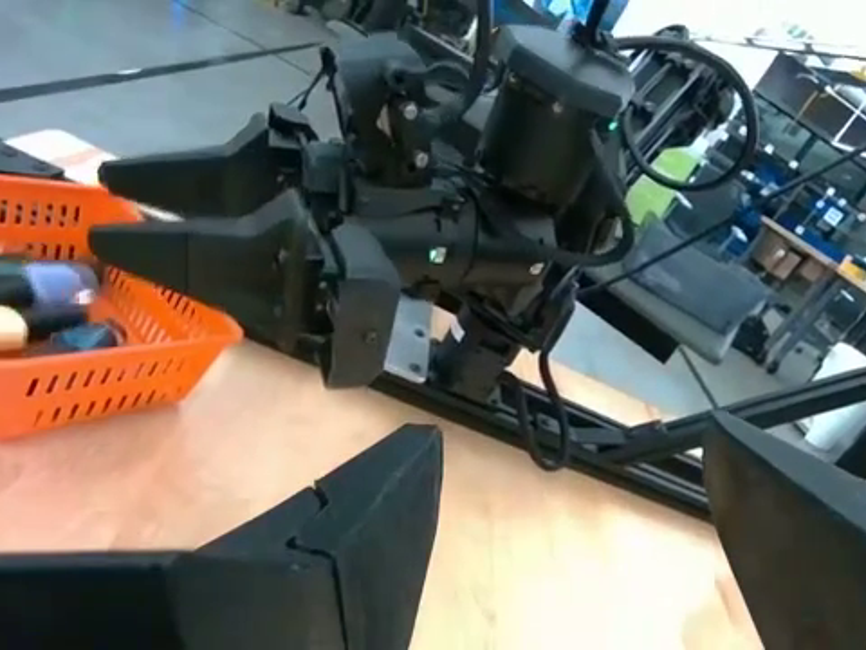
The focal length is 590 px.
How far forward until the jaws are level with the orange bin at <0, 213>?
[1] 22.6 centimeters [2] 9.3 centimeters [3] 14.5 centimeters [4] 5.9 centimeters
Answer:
[1]
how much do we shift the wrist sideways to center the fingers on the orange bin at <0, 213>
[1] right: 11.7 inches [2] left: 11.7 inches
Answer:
[2]
